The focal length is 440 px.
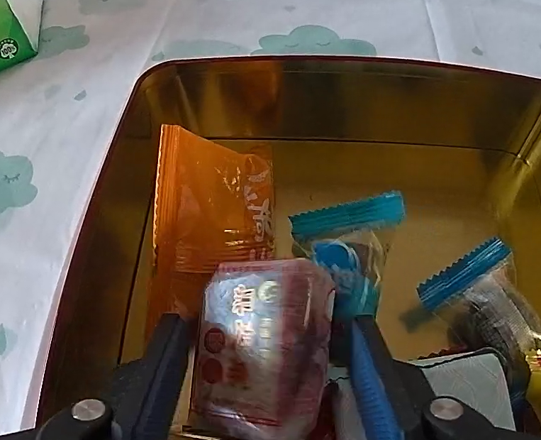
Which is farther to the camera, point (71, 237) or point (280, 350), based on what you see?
point (71, 237)

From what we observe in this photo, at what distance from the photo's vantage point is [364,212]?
0.152 m

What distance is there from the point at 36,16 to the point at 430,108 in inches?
10.95

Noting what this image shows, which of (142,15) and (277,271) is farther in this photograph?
(142,15)

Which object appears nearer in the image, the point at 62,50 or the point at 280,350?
the point at 280,350

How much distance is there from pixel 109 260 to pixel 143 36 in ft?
0.562

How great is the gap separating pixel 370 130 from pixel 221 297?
108 millimetres

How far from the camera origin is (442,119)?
17.3cm

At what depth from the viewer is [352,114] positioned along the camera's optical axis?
0.177 metres

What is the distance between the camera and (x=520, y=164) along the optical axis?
0.592 feet

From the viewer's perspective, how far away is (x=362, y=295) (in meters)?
0.129

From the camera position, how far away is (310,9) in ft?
0.833

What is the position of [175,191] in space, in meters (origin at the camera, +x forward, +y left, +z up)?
(0.126, 0.028, 0.008)

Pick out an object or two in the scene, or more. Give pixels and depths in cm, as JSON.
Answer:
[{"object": "glossy red packet", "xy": [264, 358], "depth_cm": 10.6}]

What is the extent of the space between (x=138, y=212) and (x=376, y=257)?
9.0cm

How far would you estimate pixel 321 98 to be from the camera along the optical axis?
0.169 metres

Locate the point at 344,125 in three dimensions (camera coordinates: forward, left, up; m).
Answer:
(0.183, -0.032, 0.040)

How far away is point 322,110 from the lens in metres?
0.175
